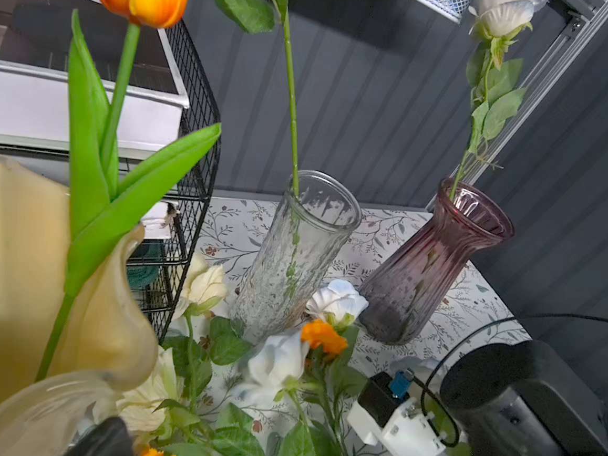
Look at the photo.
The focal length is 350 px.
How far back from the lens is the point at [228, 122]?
It's 539 mm away.
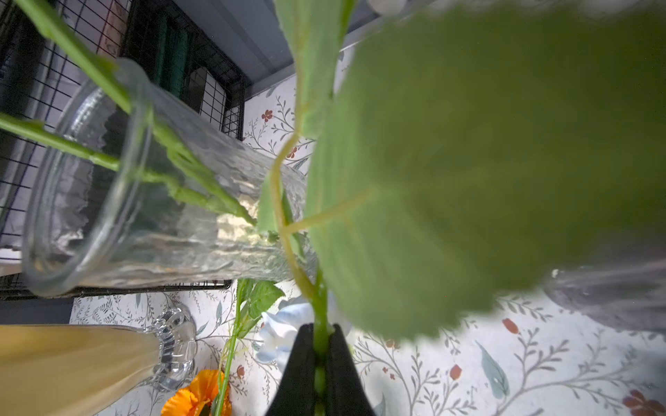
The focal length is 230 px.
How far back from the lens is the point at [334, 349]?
It's 80 mm away.
